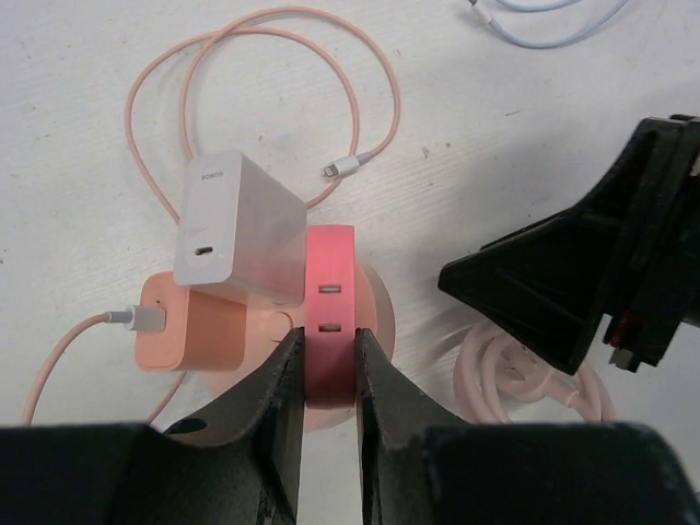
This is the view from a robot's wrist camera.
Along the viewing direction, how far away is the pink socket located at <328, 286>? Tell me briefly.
138 mm, roughly.

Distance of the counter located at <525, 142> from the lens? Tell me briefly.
271 mm.

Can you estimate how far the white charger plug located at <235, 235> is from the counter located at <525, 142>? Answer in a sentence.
My estimate is 206 mm.

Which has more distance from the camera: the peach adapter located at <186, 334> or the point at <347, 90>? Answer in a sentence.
The point at <347, 90>, it's more distant.

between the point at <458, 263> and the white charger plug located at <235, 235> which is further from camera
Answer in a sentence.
The point at <458, 263> is further.

